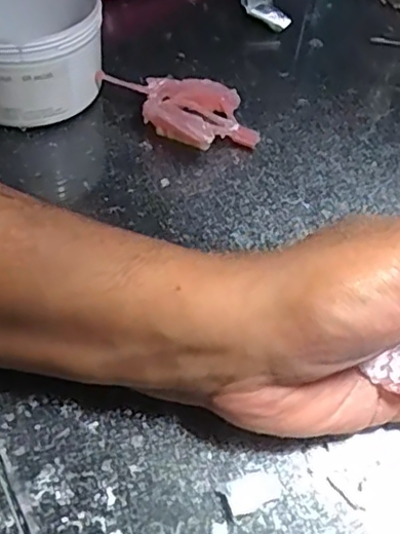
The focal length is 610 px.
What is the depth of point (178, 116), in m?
0.343
